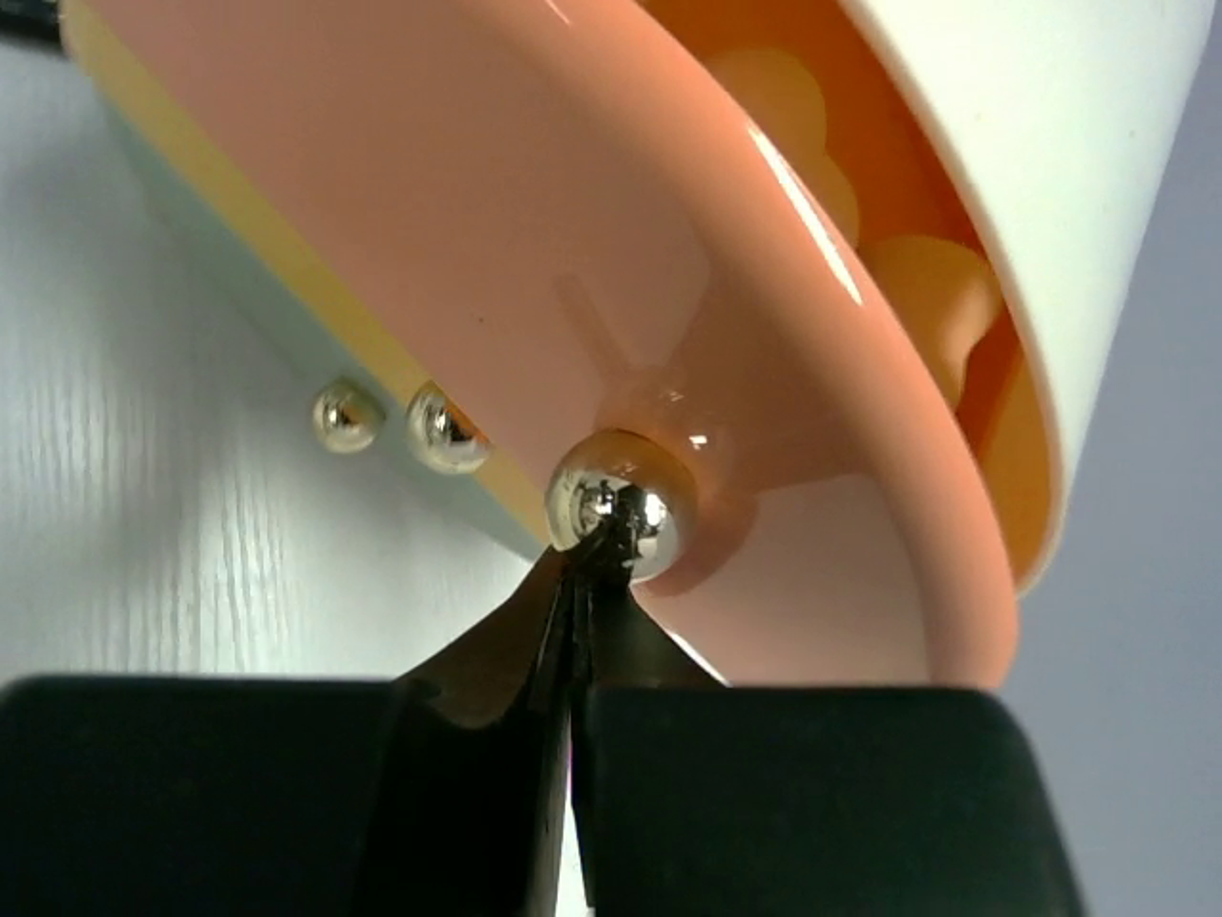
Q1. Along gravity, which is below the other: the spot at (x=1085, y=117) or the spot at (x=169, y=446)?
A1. The spot at (x=169, y=446)

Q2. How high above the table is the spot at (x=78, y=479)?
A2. 0.0 in

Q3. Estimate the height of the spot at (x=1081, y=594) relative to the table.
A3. 6.9 in

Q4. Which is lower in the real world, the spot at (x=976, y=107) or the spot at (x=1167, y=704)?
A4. The spot at (x=1167, y=704)

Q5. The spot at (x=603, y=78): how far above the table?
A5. 9.2 in

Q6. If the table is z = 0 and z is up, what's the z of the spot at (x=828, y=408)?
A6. 9.5 in

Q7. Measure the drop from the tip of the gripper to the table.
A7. 6.9 in

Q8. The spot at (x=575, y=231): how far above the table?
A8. 8.6 in

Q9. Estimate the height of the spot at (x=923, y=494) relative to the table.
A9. 9.7 in

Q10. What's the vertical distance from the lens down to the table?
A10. 11.5 in

